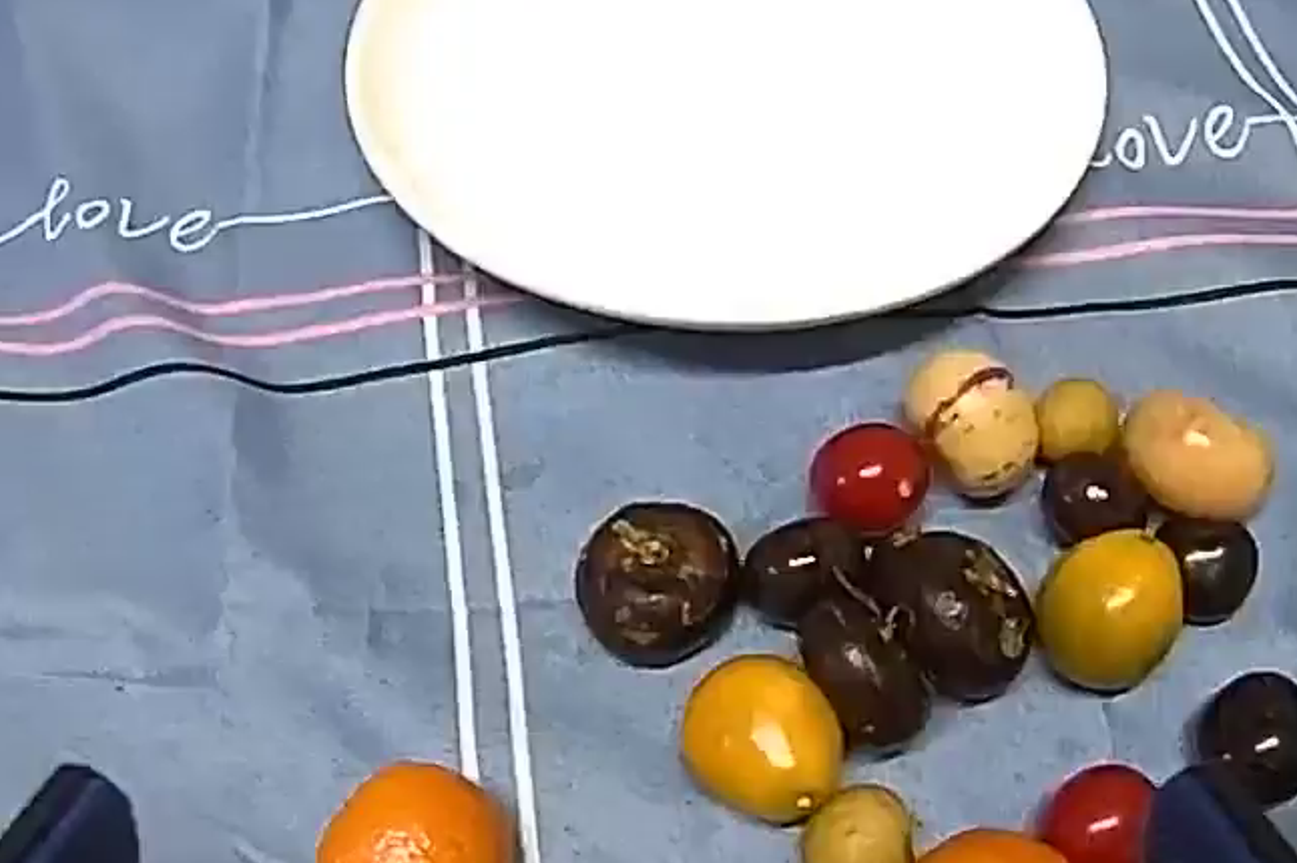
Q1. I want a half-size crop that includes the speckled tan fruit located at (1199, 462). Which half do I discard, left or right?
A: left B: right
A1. A: left

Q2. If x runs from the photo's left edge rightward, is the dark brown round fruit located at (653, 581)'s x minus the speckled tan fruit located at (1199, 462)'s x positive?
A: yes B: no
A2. B: no

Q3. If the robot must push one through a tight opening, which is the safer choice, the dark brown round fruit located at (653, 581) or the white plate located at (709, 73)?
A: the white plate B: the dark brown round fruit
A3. B: the dark brown round fruit

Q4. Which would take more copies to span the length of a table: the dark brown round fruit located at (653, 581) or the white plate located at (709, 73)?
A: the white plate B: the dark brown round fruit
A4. B: the dark brown round fruit

